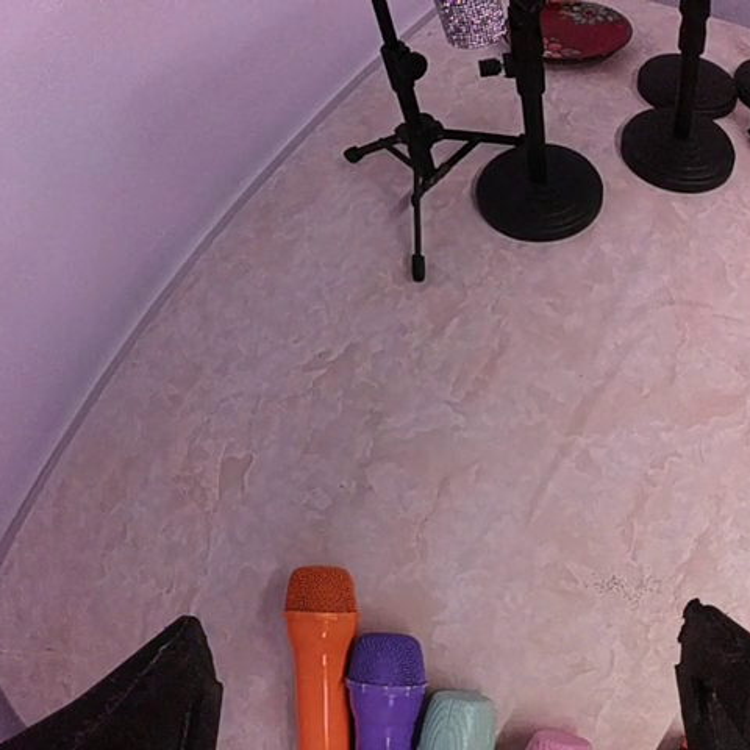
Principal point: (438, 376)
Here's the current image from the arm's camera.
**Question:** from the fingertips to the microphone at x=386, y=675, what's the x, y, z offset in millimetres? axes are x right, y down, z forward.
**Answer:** [-31, 119, 187]

